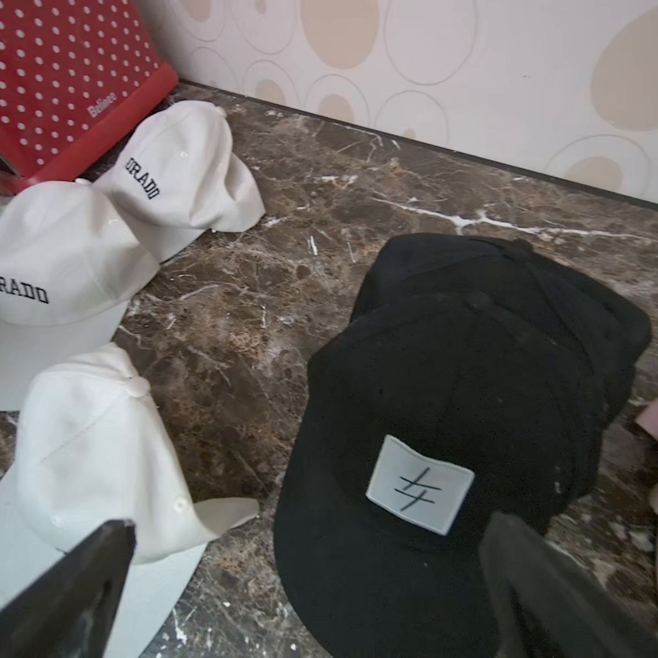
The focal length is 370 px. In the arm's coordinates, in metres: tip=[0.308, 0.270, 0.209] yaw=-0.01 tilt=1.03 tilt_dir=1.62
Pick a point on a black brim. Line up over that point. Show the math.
Black brim: at (383, 597)
Spot straight below the gripper: (335, 560)
Gap right in the image ≈ 0.029 m
Gap up in the image ≈ -0.018 m
Image right, in the arm's axes = (cos(yaw), sin(yaw)) = (cos(-0.01), sin(-0.01)) = (1.000, -0.010)
Image up, in the arm's axes = (-sin(yaw), cos(yaw)) = (0.010, 1.000)
Move = gap right * image right + gap up * image up = 0.029 * (1.000, -0.010) + (-0.018) * (0.010, 1.000) = (0.029, -0.018) m
Goal = tip + move = (0.308, 0.270) + (0.029, -0.018) = (0.337, 0.252) m
Distance to move = sqrt(0.029^2 + (-0.018)^2) = 0.034 m
Lined up before the move (within 0.02 m)? 0.034 >= 0.02, so no
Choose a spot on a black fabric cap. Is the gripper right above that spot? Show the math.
Black fabric cap: at (569, 305)
Spot straight below the gripper: (335, 560)
Gap right in the image ≈ 0.154 m
Gap up in the image ≈ 0.129 m
Image right, in the arm's axes = (cos(yaw), sin(yaw)) = (cos(-0.01), sin(-0.01)) = (1.000, -0.010)
Image up, in the arm's axes = (-sin(yaw), cos(yaw)) = (0.010, 1.000)
Move = gap right * image right + gap up * image up = 0.154 * (1.000, -0.010) + 0.129 * (0.010, 1.000) = (0.155, 0.127) m
Goal = tip + move = (0.308, 0.270) + (0.155, 0.127) = (0.463, 0.397) m
Distance to move = sqrt(0.155^2 + 0.127^2) = 0.200 m
Lined up (within 0.02 m)? 0.200 >= 0.02, so no
